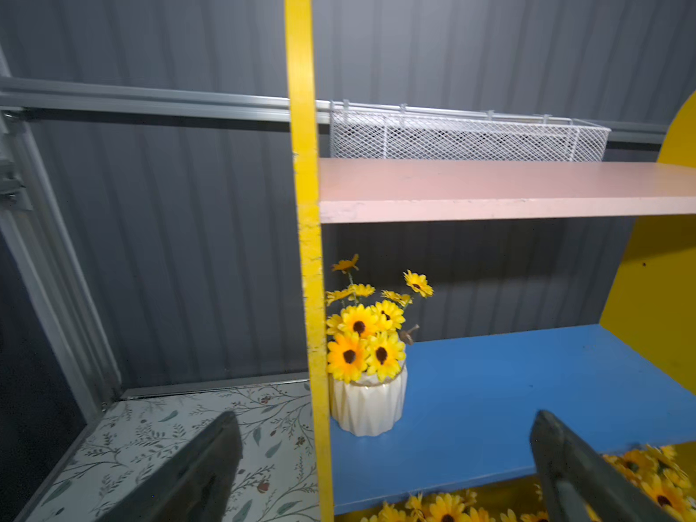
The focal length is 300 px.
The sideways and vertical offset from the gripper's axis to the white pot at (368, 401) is 17 millimeters left and 178 millimeters down.
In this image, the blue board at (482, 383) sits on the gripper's right.
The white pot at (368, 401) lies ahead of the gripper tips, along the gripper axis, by 150 millimeters.
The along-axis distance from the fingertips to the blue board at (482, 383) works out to 228 millimeters.
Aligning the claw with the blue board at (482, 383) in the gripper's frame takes 135 millimeters right and 241 millimeters down.
